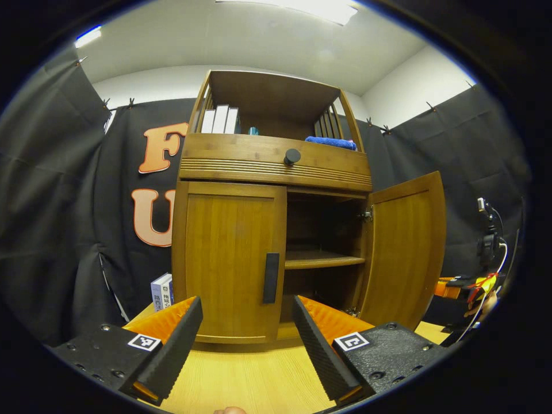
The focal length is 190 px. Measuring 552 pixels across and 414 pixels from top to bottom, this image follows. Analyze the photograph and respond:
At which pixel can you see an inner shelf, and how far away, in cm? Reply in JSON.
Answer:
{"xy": [322, 261], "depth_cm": 49.5}

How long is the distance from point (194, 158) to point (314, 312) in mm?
454

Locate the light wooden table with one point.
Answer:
(250, 379)

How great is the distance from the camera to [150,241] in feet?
2.478

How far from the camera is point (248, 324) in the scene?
1.301ft

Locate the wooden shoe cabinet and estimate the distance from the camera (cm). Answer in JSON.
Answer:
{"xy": [273, 167], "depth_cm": 46.7}

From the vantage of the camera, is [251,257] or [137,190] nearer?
[251,257]

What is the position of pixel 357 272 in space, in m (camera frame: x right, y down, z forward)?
(0.279, 0.243, 0.537)

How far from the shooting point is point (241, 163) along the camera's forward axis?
44.9 centimetres

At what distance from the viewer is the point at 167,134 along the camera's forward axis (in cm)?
80.1

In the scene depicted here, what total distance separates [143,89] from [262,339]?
7.402ft

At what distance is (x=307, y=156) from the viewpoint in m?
0.497

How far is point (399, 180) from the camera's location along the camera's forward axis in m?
0.987

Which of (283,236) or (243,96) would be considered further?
(243,96)

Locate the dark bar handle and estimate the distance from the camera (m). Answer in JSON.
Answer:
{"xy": [271, 278], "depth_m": 0.394}

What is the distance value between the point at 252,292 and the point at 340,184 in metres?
0.404

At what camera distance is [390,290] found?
0.394 meters

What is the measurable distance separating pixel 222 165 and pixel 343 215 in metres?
0.473

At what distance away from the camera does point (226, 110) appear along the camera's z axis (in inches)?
21.48

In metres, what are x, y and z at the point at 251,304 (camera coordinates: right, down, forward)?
(-0.054, 0.282, 0.406)

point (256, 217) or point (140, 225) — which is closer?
point (256, 217)

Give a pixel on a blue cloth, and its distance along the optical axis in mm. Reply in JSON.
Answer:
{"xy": [331, 142], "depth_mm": 558}
